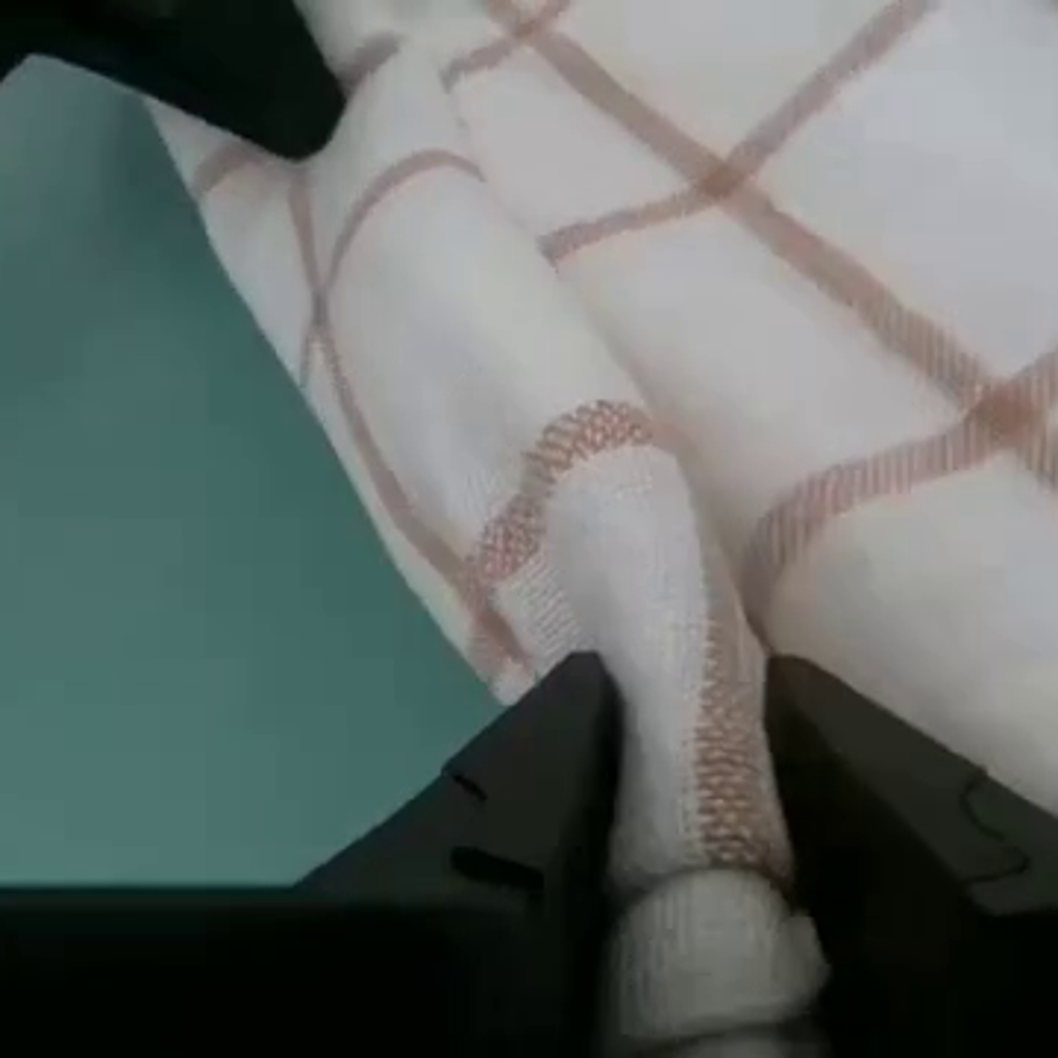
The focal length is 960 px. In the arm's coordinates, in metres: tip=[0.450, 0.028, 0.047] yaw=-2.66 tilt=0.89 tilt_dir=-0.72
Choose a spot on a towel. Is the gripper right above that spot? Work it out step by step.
Towel: pixel (1024, 324)
Going straight down, the gripper lands at: (681, 696)
Offset right in the picture ~ 0.046 m
Offset up in the picture ~ 0.052 m
Picture right, in the arm's axes = (cos(yaw), sin(yaw)) = (cos(-2.66), sin(-2.66)) = (-0.886, -0.463)
Picture up, in the arm's axes = (-sin(yaw), cos(yaw)) = (0.463, -0.886)
Move = offset right * picture right + offset up * picture up = 0.046 * (-0.886, -0.463) + 0.052 * (0.463, -0.886) = (-0.017, -0.067) m
Target = tip + move = (0.450, 0.028) + (-0.017, -0.067) = (0.433, -0.039) m
Distance to move = sqrt((-0.017)**2 + (-0.067)**2) = 0.069 m
Lined up (within 0.02 m)? 0.069 >= 0.02, so no
